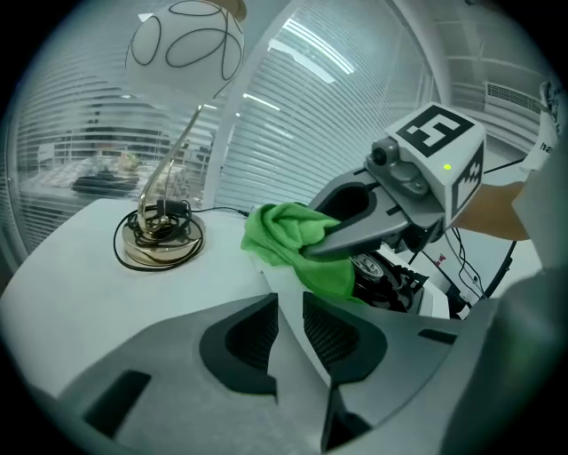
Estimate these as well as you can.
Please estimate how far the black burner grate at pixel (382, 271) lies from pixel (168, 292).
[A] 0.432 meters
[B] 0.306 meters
[B]
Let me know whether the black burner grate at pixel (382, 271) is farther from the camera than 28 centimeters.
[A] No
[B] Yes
[A]
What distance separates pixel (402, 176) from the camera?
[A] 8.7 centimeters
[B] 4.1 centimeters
[A]
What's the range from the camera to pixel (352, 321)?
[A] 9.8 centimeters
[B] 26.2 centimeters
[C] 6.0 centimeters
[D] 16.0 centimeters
[C]
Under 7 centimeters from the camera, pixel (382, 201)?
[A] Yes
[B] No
[B]
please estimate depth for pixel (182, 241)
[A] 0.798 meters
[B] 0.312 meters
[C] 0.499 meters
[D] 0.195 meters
[D]
